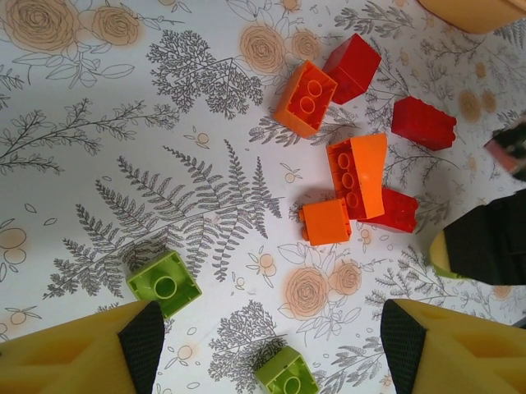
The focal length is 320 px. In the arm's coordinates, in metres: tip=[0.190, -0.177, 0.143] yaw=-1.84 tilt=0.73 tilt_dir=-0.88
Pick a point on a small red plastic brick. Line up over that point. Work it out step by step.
Small red plastic brick: pixel (419, 122)
Spot straight below the gripper: (188, 277)
Gap right in the picture ≈ 0.210 m
Gap up in the picture ≈ 0.125 m
Picture right, in the arm's axes = (cos(yaw), sin(yaw)) = (cos(-1.84), sin(-1.84)) = (-0.266, -0.964)
Picture up, in the arm's axes = (-sin(yaw), cos(yaw)) = (0.964, -0.266)
Move = gap right × picture right + gap up × picture up = 0.210 × (-0.266, -0.964) + 0.125 × (0.964, -0.266) = (0.065, -0.236) m
New position = tip + move = (0.190, -0.177) + (0.065, -0.236) = (0.255, -0.413) m
Distance to move = √(0.065² + (-0.236)²) = 0.245 m
Lined up before the move (within 0.02 m)? 0.245 ≥ 0.02, so no
